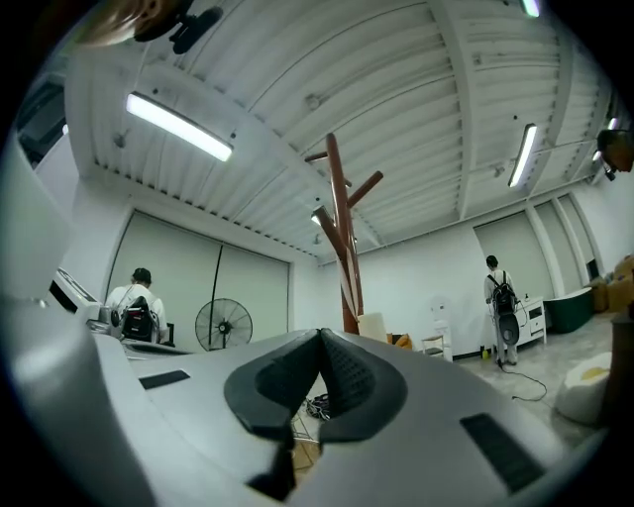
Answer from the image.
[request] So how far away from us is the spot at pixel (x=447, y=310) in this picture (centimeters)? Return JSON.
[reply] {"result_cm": 291}
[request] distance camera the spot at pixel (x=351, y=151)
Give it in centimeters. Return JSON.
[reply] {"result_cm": 202}
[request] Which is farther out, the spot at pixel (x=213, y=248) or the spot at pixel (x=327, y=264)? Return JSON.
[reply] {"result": "spot at pixel (x=327, y=264)"}
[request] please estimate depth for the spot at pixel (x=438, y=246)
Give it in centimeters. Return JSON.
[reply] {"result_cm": 343}
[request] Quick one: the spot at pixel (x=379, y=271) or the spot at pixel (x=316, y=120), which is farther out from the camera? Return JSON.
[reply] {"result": "spot at pixel (x=379, y=271)"}
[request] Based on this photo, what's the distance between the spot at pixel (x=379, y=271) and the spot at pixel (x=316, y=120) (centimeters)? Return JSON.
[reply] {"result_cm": 413}
